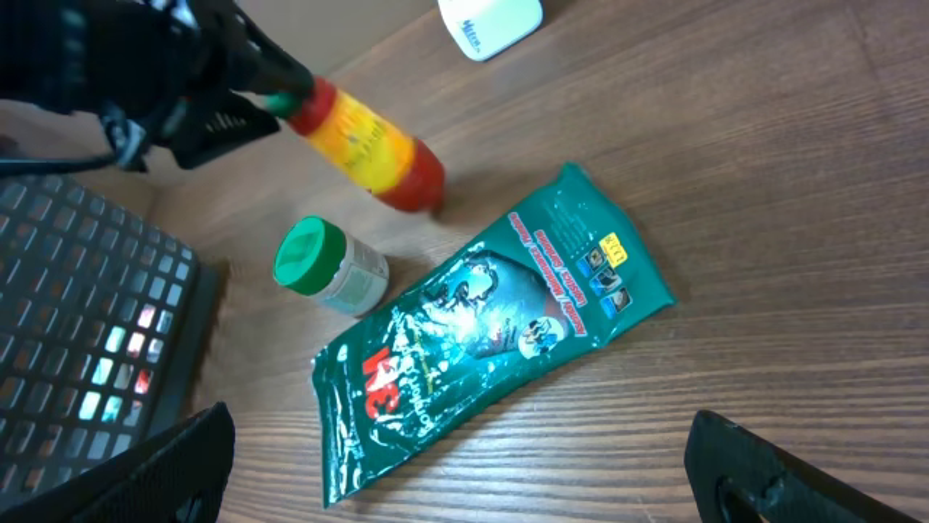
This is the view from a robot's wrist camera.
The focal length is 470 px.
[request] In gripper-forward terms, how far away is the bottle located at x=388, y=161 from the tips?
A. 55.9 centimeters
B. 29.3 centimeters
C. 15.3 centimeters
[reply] B
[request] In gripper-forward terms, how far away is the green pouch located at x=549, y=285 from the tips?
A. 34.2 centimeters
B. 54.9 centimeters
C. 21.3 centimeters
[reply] C
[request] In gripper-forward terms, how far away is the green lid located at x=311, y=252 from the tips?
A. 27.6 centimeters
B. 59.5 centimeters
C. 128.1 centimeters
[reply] A
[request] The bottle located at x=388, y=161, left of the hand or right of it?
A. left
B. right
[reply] A
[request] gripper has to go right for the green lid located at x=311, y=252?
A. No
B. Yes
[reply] A
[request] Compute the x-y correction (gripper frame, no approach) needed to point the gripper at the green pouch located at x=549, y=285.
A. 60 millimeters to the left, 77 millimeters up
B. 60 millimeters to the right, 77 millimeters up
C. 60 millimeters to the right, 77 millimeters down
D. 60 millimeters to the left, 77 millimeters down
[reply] C
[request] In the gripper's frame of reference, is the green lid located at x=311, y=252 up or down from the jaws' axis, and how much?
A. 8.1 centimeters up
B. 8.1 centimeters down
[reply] B
